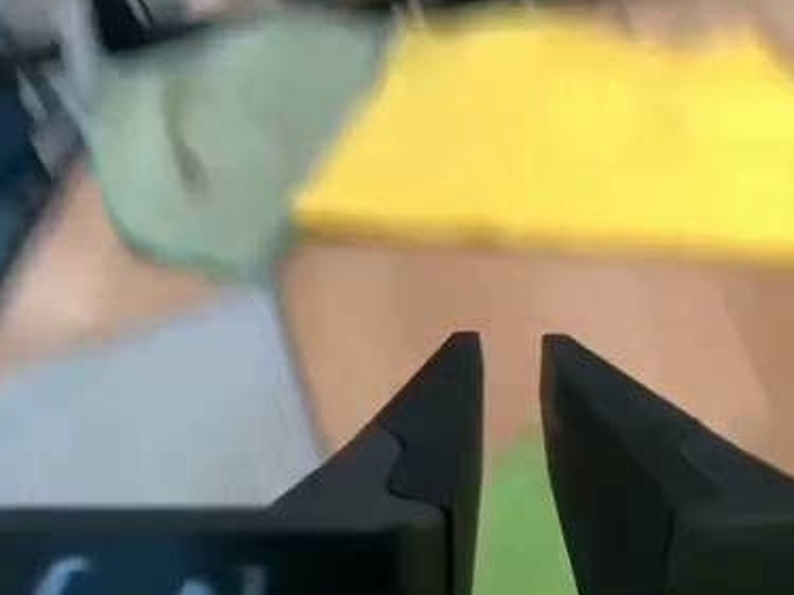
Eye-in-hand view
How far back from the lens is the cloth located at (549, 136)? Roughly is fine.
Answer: around 51 cm
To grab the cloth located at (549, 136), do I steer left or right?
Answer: right
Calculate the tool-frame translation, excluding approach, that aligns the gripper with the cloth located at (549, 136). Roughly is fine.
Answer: right: 5 cm, down: 4 cm
